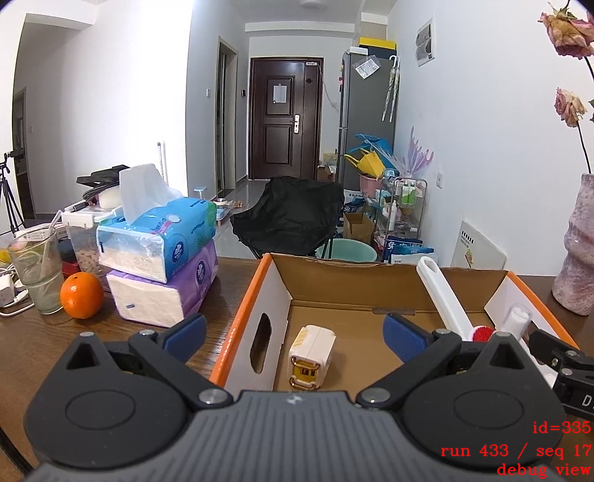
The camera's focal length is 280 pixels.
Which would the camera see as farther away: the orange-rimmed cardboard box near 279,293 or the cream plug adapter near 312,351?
orange-rimmed cardboard box
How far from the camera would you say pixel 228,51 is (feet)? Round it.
10
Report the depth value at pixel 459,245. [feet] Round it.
4
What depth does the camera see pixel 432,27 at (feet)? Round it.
4
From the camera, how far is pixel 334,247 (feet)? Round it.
6
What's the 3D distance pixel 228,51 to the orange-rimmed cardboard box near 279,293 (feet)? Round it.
13
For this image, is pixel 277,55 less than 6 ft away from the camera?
Nope
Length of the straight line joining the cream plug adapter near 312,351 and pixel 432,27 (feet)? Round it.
7
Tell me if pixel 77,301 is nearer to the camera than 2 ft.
Yep
